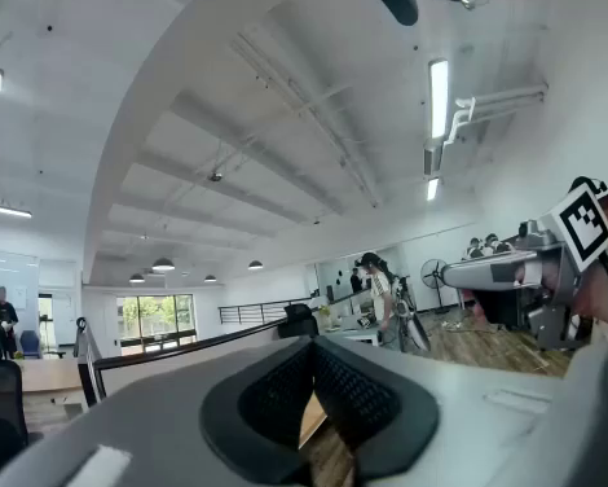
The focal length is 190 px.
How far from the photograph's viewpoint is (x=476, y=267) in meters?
0.153

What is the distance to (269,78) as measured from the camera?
1716mm

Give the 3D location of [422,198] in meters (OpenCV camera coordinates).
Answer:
(3.648, -1.398, 5.352)

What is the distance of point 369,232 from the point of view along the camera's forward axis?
6.117 m

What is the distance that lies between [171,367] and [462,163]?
19.533ft

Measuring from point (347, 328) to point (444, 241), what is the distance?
4.732 meters

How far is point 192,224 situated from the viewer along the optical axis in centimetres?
551.4

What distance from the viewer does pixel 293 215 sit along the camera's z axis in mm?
6454

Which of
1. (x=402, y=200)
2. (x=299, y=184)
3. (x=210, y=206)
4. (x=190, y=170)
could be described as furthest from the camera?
(x=402, y=200)

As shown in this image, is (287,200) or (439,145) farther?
(287,200)

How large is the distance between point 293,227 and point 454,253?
5.526 meters

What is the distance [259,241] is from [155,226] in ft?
12.387

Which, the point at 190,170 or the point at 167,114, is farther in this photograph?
the point at 190,170

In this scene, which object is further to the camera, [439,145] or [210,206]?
[210,206]

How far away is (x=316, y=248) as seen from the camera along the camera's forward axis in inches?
268.34

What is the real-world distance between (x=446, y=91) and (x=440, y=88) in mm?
100

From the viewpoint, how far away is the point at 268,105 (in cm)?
235.9

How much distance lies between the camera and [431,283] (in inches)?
194.62

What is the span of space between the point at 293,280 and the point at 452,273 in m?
6.816

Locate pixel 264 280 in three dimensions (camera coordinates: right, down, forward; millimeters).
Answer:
(-1494, 1391, 7239)

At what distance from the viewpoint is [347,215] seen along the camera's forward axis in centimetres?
648.8

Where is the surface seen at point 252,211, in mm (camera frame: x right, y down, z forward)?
(-1531, -948, 5728)

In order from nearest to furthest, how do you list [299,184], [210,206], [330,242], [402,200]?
[299,184] → [210,206] → [402,200] → [330,242]
